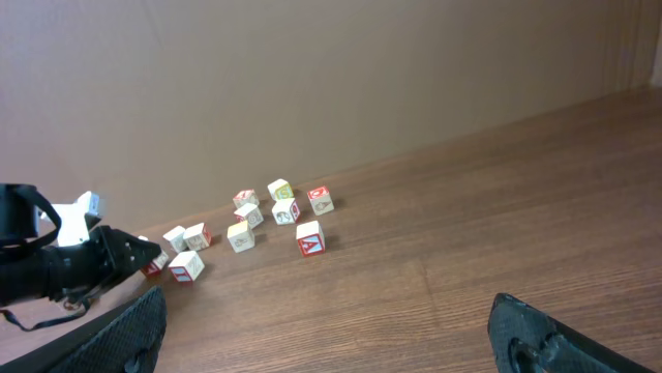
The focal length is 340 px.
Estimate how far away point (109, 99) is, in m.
0.569
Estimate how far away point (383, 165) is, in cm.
60.0
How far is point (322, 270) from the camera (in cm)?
39.6
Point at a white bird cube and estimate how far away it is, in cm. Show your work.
Position in the image: (240, 232)
Edge pixels: (234, 224), (247, 249)
Size in the image = sqrt((247 - 234)**2 + (249 - 224)**2) = 28 px
Real size ~ 4.1 cm
Distance from the camera = focal length * real size / size in the image = 340 * 4.1 / 28 = 49.8 cm
